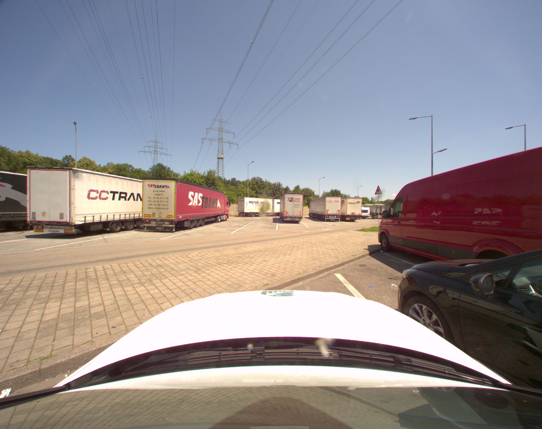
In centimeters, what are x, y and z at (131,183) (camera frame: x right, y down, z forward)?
(-1127, -231, 1598)

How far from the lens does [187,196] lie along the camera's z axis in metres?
16.9

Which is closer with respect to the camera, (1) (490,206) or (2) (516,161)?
(2) (516,161)

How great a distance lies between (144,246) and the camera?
31.5 ft

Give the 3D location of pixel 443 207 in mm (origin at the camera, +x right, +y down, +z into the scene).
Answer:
(4116, -152, 4959)

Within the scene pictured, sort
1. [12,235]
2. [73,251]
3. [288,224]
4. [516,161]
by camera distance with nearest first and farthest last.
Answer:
[516,161] → [73,251] → [12,235] → [288,224]

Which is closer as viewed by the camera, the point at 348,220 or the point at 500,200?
the point at 500,200

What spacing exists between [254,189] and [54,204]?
4530 centimetres

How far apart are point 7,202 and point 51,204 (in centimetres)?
536

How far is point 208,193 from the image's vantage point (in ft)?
71.7

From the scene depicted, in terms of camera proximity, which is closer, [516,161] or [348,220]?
[516,161]

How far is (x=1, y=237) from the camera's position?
11895 millimetres

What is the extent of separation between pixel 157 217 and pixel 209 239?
19.3 ft

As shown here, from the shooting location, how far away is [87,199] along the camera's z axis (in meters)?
12.3

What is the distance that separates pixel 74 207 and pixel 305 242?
43.2 ft

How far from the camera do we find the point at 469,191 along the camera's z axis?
427cm

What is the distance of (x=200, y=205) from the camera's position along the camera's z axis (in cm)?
1979

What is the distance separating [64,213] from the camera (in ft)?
37.5

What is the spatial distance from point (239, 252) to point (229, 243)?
3.03 meters

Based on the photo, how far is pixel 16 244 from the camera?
33.0 ft

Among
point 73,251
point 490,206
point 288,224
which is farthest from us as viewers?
point 288,224

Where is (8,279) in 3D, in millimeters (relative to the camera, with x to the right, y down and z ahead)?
(-5562, 1357, 4234)

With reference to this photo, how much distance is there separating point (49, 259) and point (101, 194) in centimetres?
779
